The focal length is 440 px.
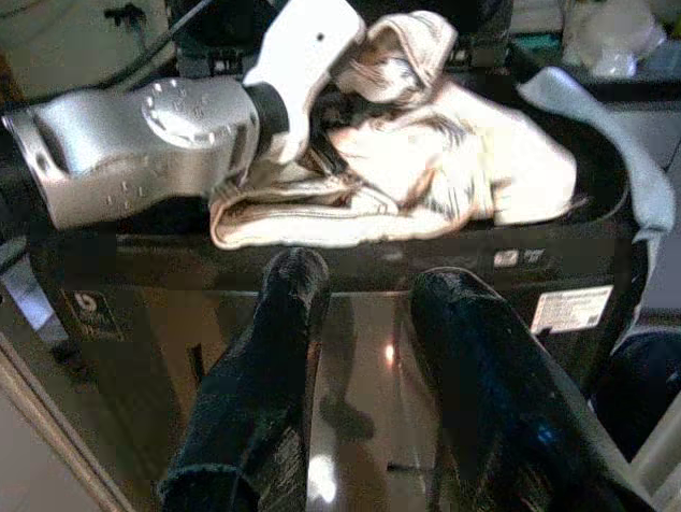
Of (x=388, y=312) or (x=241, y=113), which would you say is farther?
(x=388, y=312)

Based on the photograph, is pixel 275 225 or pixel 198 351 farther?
pixel 198 351

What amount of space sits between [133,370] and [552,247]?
1.346 ft

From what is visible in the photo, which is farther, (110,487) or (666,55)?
(666,55)

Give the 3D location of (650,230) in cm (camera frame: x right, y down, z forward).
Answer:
(23.0, -1.9, 32.1)

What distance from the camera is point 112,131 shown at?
20.3cm

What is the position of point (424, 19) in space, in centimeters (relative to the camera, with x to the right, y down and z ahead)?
(5.7, -16.0, 29.2)

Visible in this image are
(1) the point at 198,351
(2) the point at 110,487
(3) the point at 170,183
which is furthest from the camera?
(2) the point at 110,487

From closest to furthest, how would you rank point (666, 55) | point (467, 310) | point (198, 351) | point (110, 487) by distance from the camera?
point (467, 310), point (198, 351), point (110, 487), point (666, 55)

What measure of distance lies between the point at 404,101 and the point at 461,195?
0.08 m

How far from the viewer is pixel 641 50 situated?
2.738 ft

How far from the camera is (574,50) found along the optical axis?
0.90 metres

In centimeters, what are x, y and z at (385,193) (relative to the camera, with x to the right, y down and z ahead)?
(3.2, -4.6, 31.8)

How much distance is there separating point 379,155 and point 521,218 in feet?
0.38

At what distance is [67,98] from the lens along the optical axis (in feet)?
0.67

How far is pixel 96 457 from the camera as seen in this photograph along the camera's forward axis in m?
0.54

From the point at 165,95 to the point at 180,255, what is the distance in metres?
0.15

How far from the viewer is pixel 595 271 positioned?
333 mm

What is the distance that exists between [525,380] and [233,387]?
0.138 ft

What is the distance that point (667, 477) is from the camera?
38.9 centimetres

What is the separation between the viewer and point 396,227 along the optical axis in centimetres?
31.5

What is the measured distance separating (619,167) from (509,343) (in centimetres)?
35.2

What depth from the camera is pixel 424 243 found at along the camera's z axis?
318 millimetres
